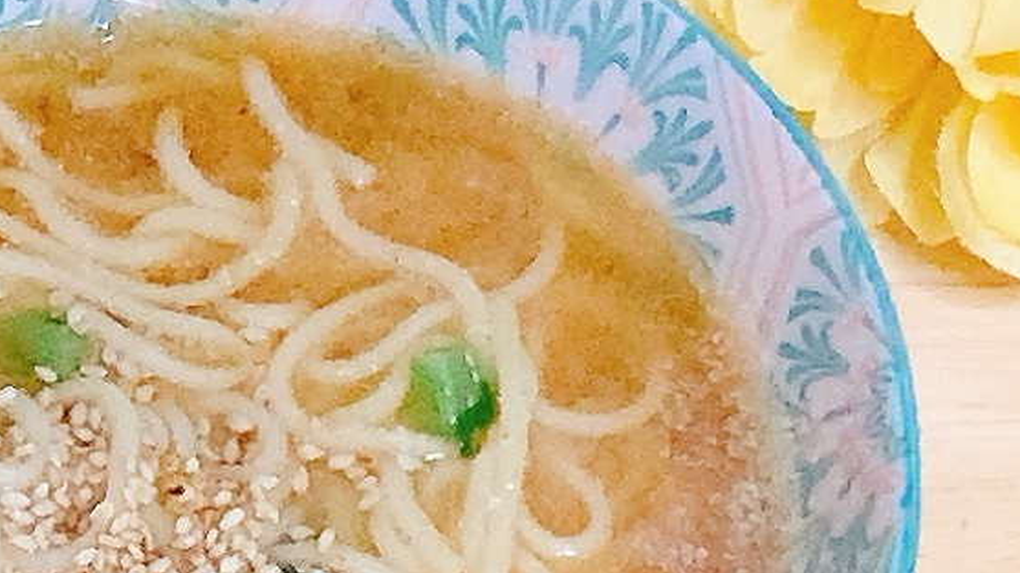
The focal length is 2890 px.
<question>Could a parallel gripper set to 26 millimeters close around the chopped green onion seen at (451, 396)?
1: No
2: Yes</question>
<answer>2: Yes</answer>
